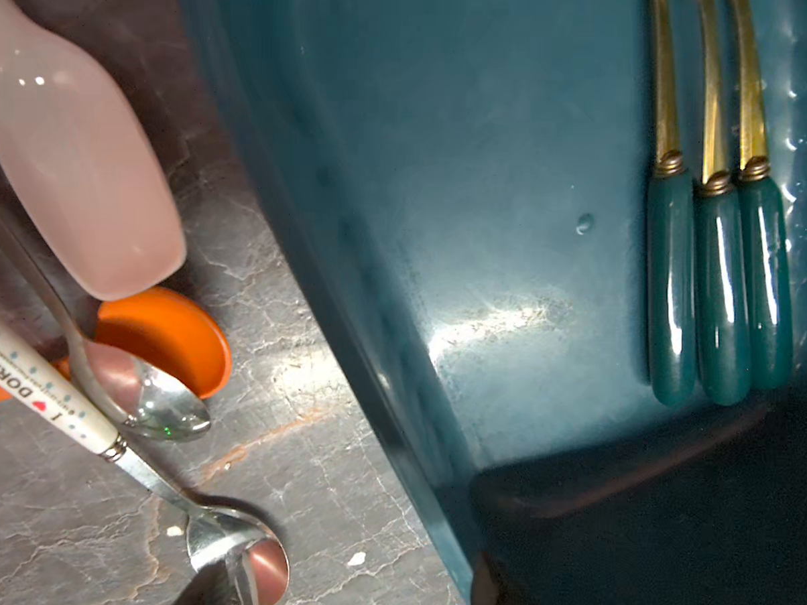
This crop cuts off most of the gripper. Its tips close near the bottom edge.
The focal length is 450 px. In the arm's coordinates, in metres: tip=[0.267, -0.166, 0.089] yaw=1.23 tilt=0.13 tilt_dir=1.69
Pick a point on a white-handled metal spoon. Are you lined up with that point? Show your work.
White-handled metal spoon: at (226, 536)
Going straight down, the gripper lands at: (329, 386)
Offset right in the picture ~ -0.042 m
Offset up in the picture ~ -0.055 m
Picture right, in the arm's axes = (cos(yaw), sin(yaw)) = (cos(1.23), sin(1.23)) = (0.334, 0.942)
Picture up, in the arm's axes = (-sin(yaw), cos(yaw)) = (-0.942, 0.334)
Move = offset right * picture right + offset up * picture up = -0.042 * (0.334, 0.942) + (-0.055) * (-0.942, 0.334) = (0.038, -0.058) m
Target = tip + move = (0.267, -0.166) + (0.038, -0.058) = (0.305, -0.224) m
Length of the move = sqrt(0.038**2 + (-0.058)**2) = 0.069 m
Lined up (within 0.02 m)? 0.069 >= 0.02, so no
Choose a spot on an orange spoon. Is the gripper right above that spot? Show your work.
Orange spoon: at (155, 324)
Going straight down, the gripper lands at: (329, 386)
Offset right in the picture ~ -0.052 m
Offset up in the picture ~ 0.031 m
Picture right, in the arm's axes = (cos(yaw), sin(yaw)) = (cos(1.23), sin(1.23)) = (0.334, 0.942)
Picture up, in the arm's axes = (-sin(yaw), cos(yaw)) = (-0.942, 0.334)
Move = offset right * picture right + offset up * picture up = -0.052 * (0.334, 0.942) + 0.031 * (-0.942, 0.334) = (-0.047, -0.039) m
Target = tip + move = (0.267, -0.166) + (-0.047, -0.039) = (0.220, -0.205) m
Length of the move = sqrt((-0.047)**2 + (-0.039)**2) = 0.061 m
Lined up (within 0.02 m)? 0.061 >= 0.02, so no
